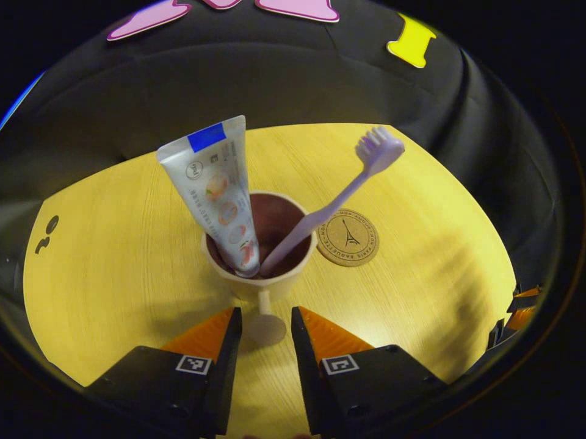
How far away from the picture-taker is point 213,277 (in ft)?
0.65

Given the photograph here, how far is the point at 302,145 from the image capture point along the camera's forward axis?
371 millimetres

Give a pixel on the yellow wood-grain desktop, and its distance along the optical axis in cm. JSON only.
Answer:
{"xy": [120, 268], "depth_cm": 17.5}

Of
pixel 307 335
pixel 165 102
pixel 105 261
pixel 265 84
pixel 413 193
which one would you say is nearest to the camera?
pixel 307 335

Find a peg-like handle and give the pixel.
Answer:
(265, 326)

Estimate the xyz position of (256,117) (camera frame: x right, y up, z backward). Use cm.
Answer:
(-6.4, 22.8, -33.2)

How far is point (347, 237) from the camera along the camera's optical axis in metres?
0.25

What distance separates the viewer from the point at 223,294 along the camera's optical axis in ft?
0.61

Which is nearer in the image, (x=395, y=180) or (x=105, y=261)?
(x=105, y=261)

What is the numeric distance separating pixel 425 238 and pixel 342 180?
0.604 ft

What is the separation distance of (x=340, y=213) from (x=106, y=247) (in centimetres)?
35.6

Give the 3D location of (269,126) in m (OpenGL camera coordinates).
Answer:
(-0.044, 0.228, -0.376)

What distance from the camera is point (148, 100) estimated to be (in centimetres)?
18.5

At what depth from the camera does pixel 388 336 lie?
175 millimetres

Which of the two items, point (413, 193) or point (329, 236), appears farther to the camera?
point (413, 193)

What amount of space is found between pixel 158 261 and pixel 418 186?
484 millimetres

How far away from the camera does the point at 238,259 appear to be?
0.15 m

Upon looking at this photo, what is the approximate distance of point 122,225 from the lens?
0.21 metres

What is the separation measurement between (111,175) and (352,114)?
583 mm
